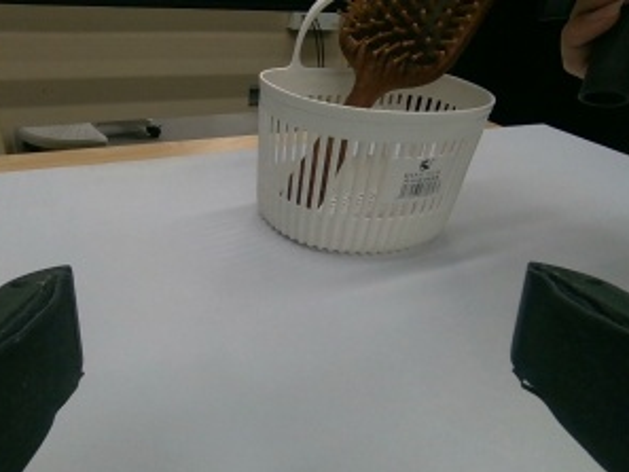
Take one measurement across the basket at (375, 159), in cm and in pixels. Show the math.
Real size ≈ 15.3 cm
Opposite edges: (260, 91), (455, 203)
Apparent size = √((455 − 260)² + (203 − 91)²) = 225 px
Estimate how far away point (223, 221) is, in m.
0.347
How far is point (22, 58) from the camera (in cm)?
123.2
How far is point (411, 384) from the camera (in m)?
0.223
